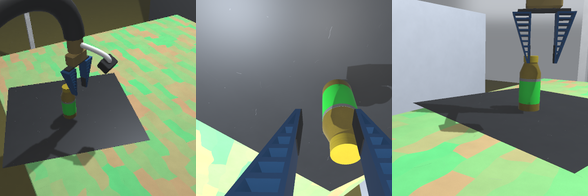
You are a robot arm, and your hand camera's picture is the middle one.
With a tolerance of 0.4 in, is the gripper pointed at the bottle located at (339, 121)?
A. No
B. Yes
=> A
